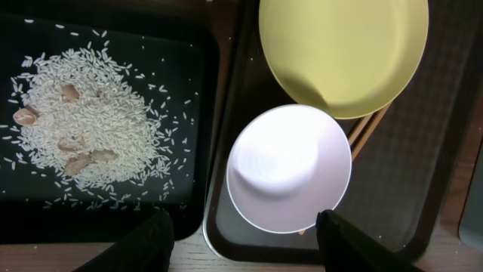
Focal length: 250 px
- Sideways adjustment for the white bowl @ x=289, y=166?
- 5 cm right
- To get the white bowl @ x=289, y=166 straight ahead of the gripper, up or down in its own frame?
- down
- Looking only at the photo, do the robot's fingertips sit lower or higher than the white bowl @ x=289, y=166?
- lower
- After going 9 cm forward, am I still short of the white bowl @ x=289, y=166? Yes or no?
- yes
